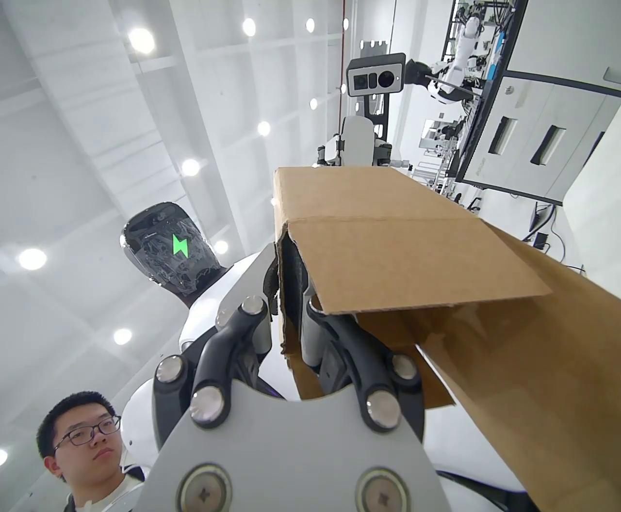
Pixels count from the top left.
Which sits further from the lens, point (310, 77) or point (112, 219)?
Answer: point (310, 77)
Would you say point (333, 281) lies more than 0.033m from where the camera is?
Answer: yes
Distance from camera: which is greater, point (62, 296) or point (517, 131)?
Answer: point (62, 296)
Compared with point (278, 54), is point (89, 254) farther from the camera?
Answer: no
Using depth, how far is point (278, 54) from point (310, 77) in m?
Answer: 0.97
